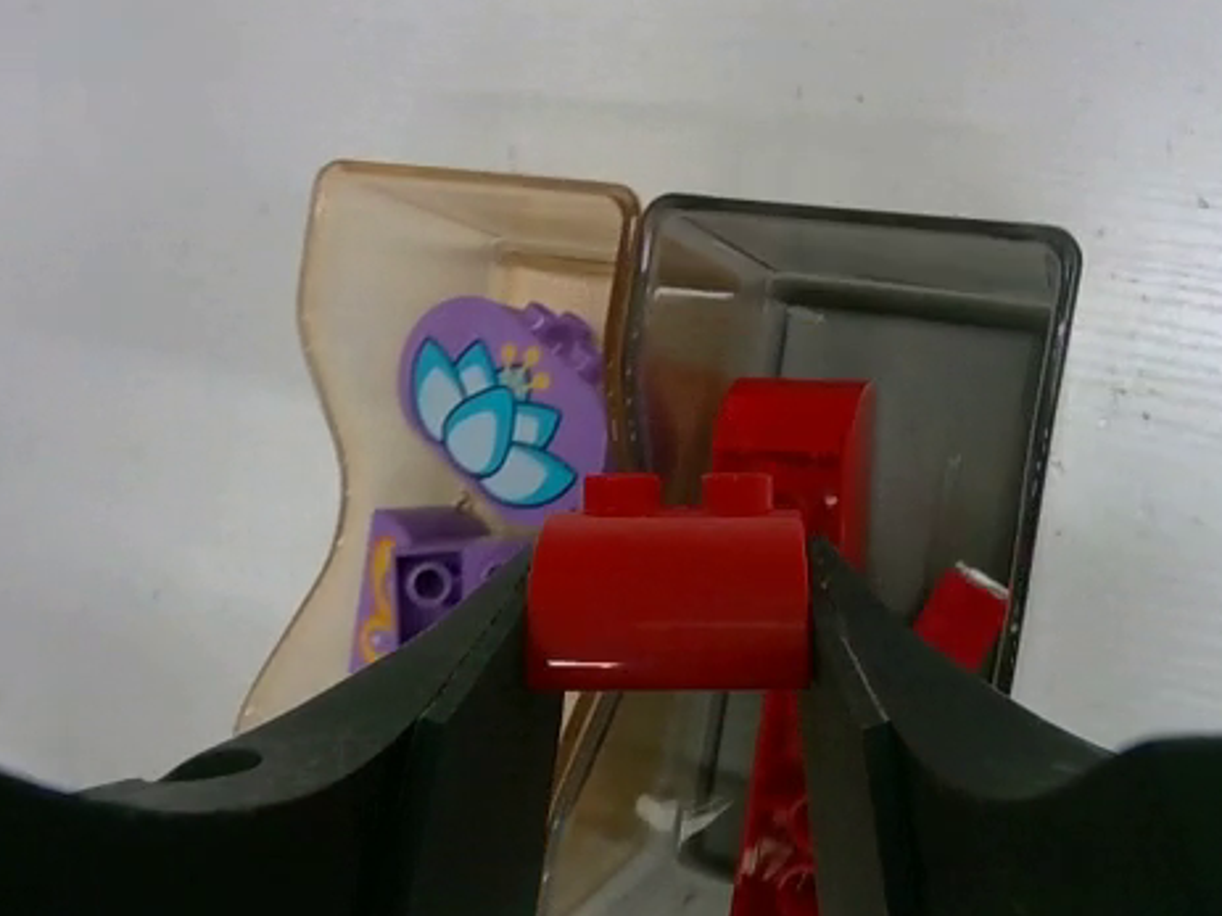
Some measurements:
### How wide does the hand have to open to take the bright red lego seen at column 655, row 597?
0.8 inches.

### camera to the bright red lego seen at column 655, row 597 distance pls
4.7 inches.

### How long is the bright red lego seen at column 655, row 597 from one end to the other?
1.3 inches.

